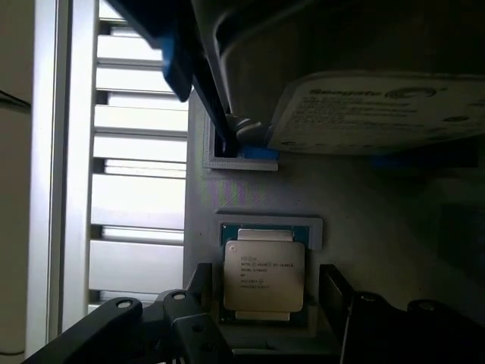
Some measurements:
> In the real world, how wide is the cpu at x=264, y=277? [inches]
1.6
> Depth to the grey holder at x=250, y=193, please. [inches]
6.5
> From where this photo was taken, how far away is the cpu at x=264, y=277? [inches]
5.9
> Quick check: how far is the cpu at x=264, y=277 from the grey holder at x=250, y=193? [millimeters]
45
